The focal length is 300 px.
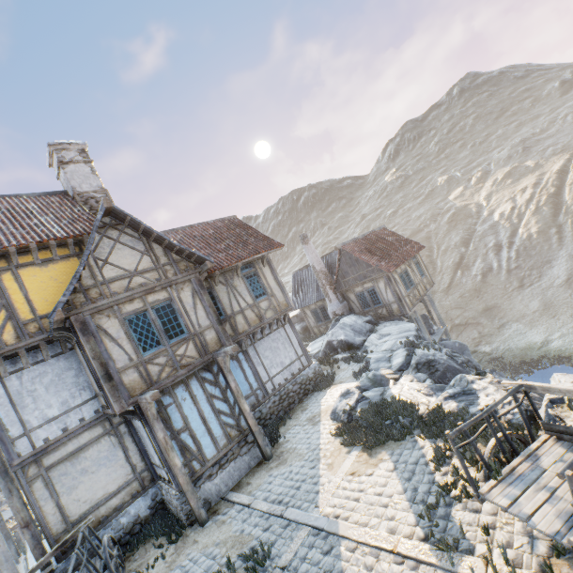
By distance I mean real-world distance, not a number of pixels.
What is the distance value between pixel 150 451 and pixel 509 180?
208 ft

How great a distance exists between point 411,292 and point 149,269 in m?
17.0

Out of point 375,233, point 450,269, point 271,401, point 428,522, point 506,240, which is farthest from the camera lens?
point 450,269

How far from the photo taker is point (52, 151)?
12.6 m

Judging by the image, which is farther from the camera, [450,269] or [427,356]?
[450,269]

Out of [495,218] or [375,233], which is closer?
[375,233]

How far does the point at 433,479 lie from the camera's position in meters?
6.35

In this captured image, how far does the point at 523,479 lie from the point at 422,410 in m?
4.29

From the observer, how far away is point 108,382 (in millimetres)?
8608

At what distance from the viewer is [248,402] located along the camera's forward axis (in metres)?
12.7

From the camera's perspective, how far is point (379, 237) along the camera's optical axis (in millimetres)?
23627

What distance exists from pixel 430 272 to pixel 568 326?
2125 cm

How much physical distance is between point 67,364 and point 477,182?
70519mm

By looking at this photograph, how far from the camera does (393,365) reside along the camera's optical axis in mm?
12369

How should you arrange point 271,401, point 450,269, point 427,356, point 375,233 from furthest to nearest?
point 450,269 > point 375,233 > point 271,401 > point 427,356

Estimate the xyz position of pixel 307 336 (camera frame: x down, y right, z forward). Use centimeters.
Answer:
(460, 195, 2749)

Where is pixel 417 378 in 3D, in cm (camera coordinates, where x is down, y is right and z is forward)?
(314, 449, 1027)

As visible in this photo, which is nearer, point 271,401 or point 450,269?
point 271,401

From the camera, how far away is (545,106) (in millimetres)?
70189

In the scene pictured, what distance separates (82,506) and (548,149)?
71561mm

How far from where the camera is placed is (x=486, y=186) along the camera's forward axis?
182ft

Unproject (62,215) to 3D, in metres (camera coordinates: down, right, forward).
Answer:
(-2.69, -8.49, 11.46)

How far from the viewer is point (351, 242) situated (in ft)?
70.5
